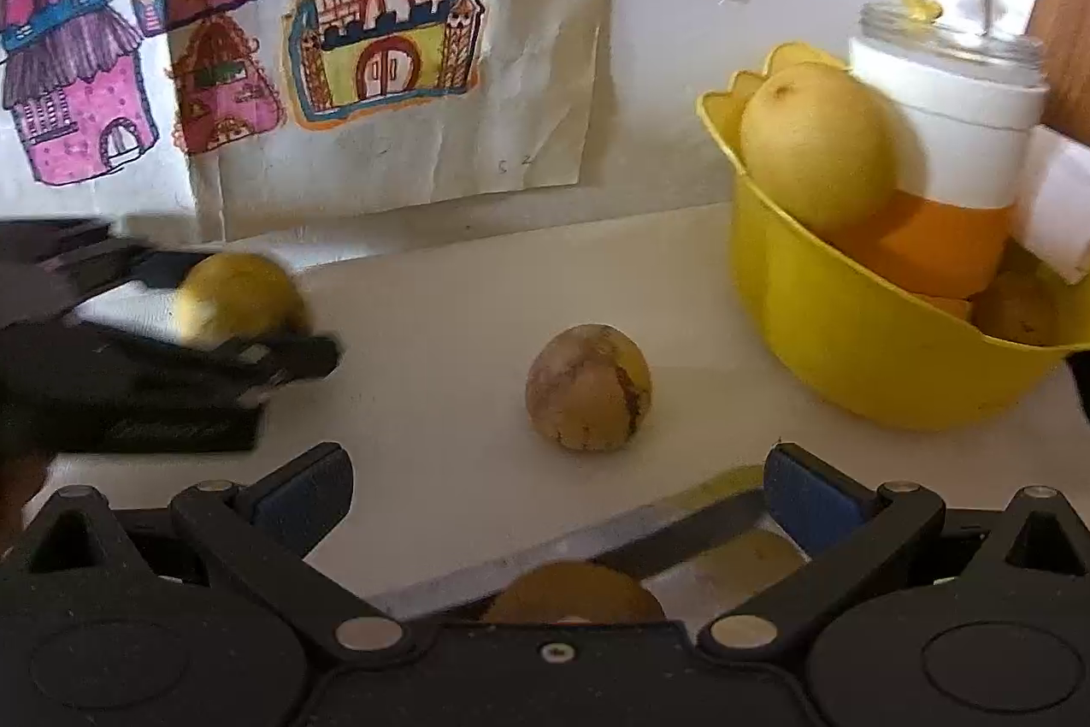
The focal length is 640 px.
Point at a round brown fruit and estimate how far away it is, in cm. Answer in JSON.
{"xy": [590, 391], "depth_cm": 22.3}
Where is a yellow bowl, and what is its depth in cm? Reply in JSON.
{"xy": [893, 357], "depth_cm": 20.5}
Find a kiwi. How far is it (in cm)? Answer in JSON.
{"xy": [577, 596], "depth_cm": 15.7}
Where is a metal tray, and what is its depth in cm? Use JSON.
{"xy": [688, 532], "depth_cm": 21.2}
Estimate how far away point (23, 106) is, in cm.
19.5
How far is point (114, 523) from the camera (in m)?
0.07
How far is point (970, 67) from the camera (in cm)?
17.6
